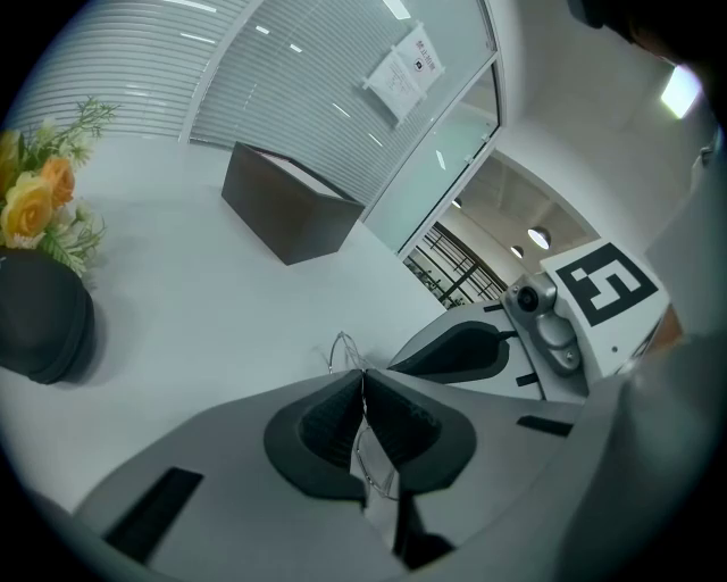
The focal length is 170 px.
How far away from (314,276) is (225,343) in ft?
0.449

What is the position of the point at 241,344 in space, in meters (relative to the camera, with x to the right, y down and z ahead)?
(-0.094, 0.045, 0.114)

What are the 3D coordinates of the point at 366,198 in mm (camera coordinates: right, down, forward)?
(31, -606, 1080)

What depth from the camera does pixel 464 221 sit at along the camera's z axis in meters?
4.560

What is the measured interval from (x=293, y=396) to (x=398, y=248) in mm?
2171

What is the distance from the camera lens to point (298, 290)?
19.1cm

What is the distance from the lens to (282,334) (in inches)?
5.61

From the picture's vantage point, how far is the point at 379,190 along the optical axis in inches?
43.07

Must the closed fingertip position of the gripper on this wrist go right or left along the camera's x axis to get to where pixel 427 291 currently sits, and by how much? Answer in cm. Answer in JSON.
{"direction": "right", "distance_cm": 17.0}

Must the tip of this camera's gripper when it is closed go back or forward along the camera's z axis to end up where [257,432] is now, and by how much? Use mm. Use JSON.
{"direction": "back", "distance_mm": 75}

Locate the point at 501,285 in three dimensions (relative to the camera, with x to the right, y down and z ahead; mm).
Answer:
(1647, -25, 1696)

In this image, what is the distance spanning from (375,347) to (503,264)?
5.759 metres

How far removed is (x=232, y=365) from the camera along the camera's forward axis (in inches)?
3.94

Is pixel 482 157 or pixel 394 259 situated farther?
pixel 482 157

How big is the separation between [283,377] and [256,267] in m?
0.125

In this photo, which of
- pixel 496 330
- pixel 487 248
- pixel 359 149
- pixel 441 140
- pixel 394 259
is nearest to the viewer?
pixel 496 330

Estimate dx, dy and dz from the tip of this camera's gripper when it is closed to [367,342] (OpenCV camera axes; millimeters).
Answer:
(-1, 11, 86)

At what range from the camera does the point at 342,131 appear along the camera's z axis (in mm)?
635

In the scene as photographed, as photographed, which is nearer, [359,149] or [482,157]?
[359,149]

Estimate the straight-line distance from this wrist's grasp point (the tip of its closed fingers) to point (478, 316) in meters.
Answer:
0.093

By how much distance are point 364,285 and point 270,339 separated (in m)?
0.175

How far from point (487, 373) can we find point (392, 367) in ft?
0.215

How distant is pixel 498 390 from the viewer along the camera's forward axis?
0.076m

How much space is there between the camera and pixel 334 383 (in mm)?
84

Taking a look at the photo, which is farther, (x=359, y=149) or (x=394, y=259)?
(x=359, y=149)

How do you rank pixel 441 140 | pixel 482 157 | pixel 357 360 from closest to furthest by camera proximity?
pixel 357 360 < pixel 441 140 < pixel 482 157

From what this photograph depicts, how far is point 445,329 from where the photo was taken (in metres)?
0.129
